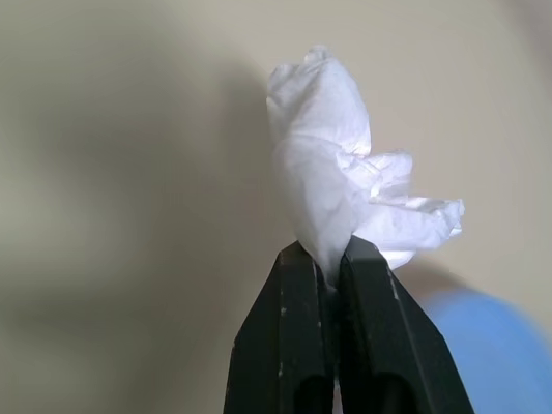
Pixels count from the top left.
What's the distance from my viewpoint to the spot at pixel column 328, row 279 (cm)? About 7.6 cm
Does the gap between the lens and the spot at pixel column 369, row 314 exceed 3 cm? Yes
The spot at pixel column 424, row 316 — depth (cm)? About 6.7 cm
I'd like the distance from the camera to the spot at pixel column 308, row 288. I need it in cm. About 6.9 cm
